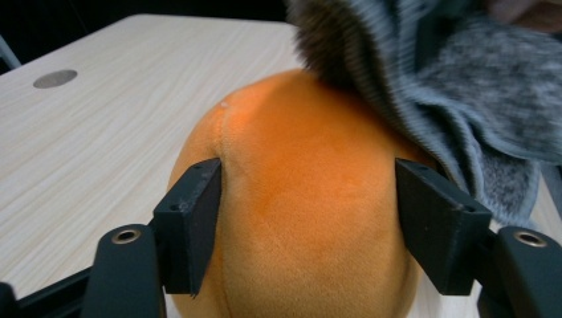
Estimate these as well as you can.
the orange plush at (292,219) distance from lens (centimeters) = 8.2
the spot at (77,191) distance from lens (centimeters) = 22.1
the spot at (73,74) distance from lens (centimeters) = 36.9
the spot at (60,160) distance from lens (centimeters) = 24.7
the spot at (394,260) distance from lens (centimeters) = 8.3
the spot at (440,178) distance from lens (centimeters) = 8.1
the spot at (251,13)/the spot at (267,111) closer to camera = spot at (267,111)
